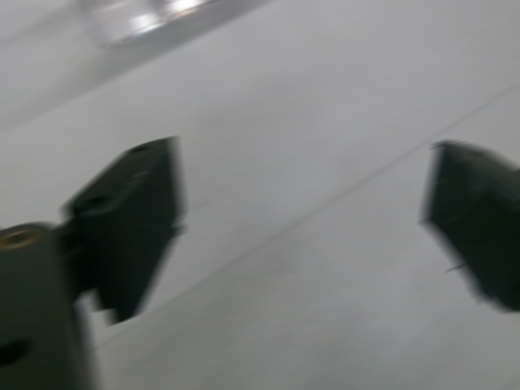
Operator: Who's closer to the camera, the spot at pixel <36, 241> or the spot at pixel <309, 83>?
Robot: the spot at pixel <36, 241>
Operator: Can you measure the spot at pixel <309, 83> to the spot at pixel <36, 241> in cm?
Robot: 15.1 centimeters
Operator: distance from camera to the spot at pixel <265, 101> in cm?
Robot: 18.3 centimeters
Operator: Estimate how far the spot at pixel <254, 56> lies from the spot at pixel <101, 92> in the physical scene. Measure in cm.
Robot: 8.4 centimeters
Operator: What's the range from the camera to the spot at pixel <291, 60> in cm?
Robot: 19.5 centimeters
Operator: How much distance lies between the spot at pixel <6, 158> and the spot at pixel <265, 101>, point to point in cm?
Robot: 12.8 centimeters
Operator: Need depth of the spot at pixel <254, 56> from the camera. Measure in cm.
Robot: 19.8 centimeters
